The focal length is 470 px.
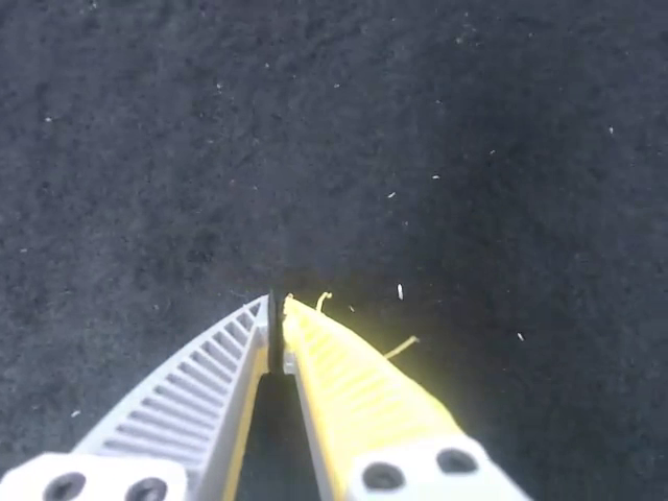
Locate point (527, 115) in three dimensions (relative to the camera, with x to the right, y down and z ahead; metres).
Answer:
(0.065, -0.041, 0.151)

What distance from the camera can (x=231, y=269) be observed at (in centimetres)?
13.6

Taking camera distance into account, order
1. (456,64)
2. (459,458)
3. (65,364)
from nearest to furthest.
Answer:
(459,458)
(65,364)
(456,64)

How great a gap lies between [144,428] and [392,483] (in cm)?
4.3

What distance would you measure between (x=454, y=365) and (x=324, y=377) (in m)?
0.057

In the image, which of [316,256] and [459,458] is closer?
[459,458]

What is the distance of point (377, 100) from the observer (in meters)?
0.146

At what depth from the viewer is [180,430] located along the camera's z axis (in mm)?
84

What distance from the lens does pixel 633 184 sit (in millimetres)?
153

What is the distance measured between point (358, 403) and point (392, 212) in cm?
6.7

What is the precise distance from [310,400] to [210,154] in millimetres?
77

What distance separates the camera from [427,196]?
0.145 m

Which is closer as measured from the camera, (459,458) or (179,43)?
(459,458)

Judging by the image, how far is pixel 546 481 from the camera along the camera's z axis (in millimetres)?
140

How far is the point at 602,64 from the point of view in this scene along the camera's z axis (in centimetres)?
15.6

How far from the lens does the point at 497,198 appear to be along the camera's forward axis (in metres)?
0.147

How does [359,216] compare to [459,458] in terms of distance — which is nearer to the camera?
[459,458]

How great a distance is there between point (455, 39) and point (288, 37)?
2.08 inches

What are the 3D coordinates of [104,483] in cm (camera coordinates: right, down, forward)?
(-3.1, 3.4, 6.8)

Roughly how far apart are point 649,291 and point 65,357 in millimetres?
174

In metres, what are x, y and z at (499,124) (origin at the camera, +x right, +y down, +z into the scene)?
(0.056, -0.038, 0.150)

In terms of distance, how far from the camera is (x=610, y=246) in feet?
0.492

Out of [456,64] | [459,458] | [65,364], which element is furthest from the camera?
[456,64]
